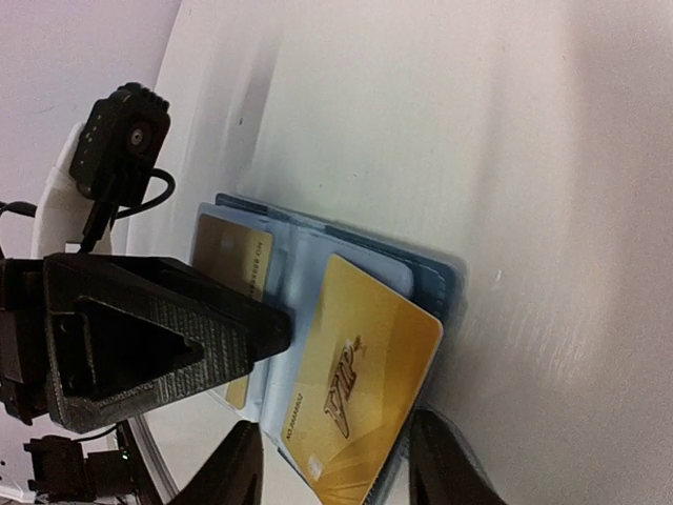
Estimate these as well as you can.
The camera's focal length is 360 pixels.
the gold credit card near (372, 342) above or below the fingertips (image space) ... above
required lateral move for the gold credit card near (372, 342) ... right
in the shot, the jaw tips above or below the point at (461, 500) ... above
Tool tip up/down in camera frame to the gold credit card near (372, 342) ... up
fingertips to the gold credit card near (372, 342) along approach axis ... 2.2 cm
